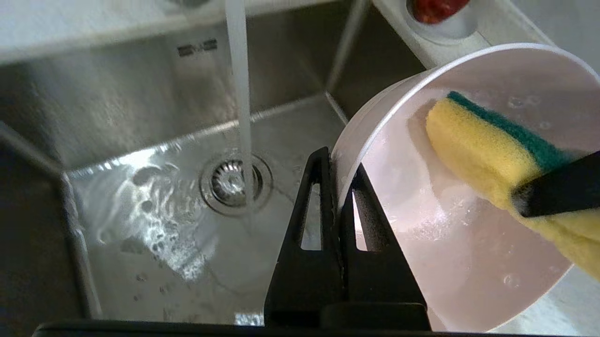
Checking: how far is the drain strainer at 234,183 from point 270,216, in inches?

Somewhere around 3.2 inches.

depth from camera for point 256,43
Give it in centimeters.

That's 41.5 centimeters.

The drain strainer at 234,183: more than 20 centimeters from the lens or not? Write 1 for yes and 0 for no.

1

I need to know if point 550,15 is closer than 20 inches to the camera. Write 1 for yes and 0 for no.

1

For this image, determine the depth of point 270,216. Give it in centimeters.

I'd estimate 49.0 centimeters.

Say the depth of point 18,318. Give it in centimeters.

Close to 29.7 centimeters.

